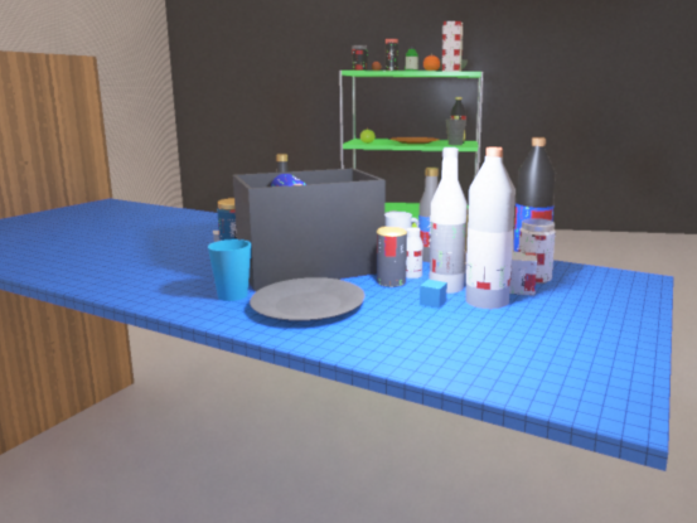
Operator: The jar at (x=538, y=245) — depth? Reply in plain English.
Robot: The distance from the camera to the jar at (x=538, y=245) is 46.0 inches.
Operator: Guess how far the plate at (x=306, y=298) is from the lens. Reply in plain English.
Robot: Relative to the camera, the plate at (x=306, y=298) sits at a depth of 45.2 inches.
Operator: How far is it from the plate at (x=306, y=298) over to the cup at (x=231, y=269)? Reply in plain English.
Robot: The plate at (x=306, y=298) and the cup at (x=231, y=269) sit about 6.3 inches from each other.
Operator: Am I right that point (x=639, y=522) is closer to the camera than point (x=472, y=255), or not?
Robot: Nope.
